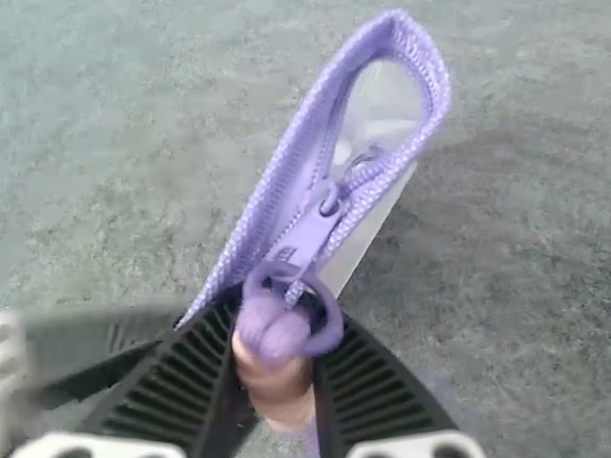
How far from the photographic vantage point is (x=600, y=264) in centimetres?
27.2

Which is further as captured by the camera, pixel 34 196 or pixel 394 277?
pixel 34 196

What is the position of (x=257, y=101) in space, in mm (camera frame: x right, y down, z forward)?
(-36, -95, 344)

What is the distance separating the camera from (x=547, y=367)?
263 mm

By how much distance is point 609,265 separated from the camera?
0.27 metres

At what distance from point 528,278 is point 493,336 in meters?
0.04

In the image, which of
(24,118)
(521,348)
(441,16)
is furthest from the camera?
(24,118)

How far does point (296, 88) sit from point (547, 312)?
225 millimetres

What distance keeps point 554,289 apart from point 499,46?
170 millimetres

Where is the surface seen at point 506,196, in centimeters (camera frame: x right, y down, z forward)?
(12.8, -2.1, 29.2)

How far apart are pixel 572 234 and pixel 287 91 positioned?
0.705ft

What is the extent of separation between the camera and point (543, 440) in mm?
254

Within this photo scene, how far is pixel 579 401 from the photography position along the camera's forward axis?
255 mm

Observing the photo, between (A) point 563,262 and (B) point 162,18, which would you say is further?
(B) point 162,18

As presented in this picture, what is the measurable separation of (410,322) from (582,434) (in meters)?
0.11

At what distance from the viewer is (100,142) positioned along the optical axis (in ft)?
1.18

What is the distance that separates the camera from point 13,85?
39.1 centimetres

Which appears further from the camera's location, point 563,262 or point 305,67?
point 305,67

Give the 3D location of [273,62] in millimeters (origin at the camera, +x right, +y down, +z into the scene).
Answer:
(-24, -126, 350)

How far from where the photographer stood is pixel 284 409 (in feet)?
0.37

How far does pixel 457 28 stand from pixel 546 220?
15.2 centimetres

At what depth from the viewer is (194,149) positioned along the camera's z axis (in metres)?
0.34

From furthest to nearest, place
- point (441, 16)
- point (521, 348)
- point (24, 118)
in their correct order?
point (24, 118) → point (441, 16) → point (521, 348)
